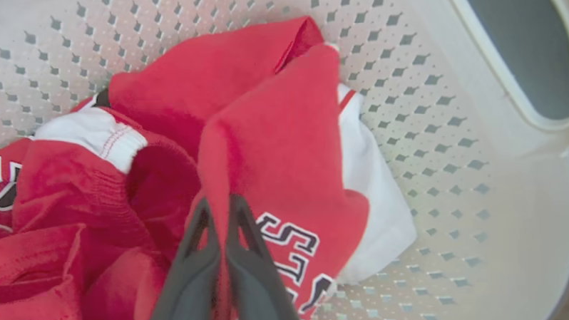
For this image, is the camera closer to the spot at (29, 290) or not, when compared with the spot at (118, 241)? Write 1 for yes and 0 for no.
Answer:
1
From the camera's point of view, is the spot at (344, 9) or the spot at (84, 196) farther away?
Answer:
the spot at (344, 9)
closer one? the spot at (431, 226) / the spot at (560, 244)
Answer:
the spot at (560, 244)
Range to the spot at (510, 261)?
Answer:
17.4 cm
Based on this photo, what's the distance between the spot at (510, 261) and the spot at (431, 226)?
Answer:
4.6 cm
